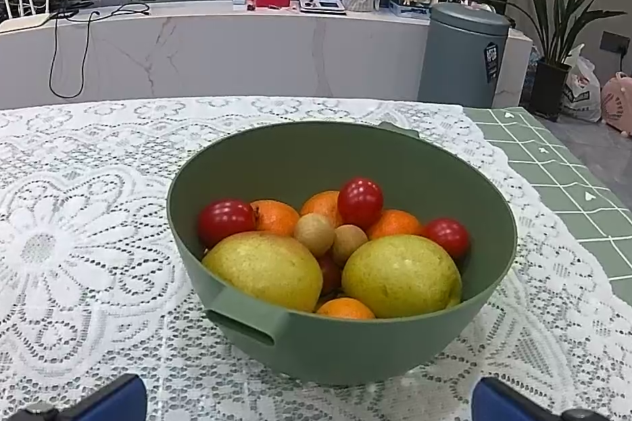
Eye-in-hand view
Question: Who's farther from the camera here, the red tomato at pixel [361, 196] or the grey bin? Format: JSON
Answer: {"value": "grey bin"}

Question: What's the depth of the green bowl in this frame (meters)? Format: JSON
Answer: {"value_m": 0.349}

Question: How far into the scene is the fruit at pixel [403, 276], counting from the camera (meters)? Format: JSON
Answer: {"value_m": 0.267}

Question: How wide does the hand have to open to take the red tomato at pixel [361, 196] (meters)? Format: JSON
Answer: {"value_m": 0.029}

